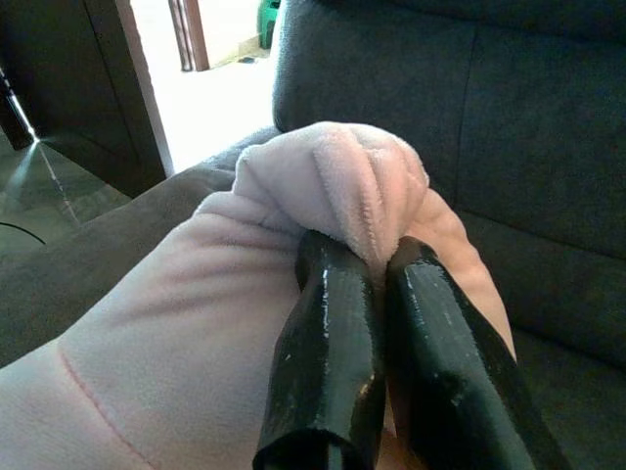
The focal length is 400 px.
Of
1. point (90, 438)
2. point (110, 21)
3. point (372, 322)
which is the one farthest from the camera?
point (110, 21)

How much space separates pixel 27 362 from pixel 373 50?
0.46 m

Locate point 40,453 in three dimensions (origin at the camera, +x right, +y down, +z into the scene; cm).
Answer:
(-5.9, 4.9, 8.6)

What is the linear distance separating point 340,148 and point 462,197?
0.40 m

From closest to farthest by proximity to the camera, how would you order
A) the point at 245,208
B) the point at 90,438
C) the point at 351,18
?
the point at 90,438 → the point at 245,208 → the point at 351,18

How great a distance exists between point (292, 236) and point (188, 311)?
0.111ft

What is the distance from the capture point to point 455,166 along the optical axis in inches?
17.57

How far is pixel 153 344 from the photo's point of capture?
0.318 feet

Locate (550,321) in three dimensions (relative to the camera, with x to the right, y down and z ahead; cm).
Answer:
(27.0, 10.8, 45.0)

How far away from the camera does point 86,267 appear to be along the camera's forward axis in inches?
14.76

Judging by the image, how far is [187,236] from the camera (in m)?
0.12

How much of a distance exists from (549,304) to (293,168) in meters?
0.45

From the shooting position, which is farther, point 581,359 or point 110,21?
point 110,21

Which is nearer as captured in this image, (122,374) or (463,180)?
(122,374)

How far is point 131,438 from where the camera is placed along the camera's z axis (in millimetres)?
86

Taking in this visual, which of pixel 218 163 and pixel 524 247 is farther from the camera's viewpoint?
pixel 218 163

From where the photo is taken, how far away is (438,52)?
439mm

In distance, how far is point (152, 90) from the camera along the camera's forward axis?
100.3 cm

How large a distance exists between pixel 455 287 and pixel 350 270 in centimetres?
1.8

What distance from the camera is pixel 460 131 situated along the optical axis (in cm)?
43.6

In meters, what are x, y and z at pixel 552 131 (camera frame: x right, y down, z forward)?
(0.241, -0.096, 0.399)

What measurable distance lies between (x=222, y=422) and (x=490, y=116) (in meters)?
0.42

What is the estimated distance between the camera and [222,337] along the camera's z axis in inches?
3.90
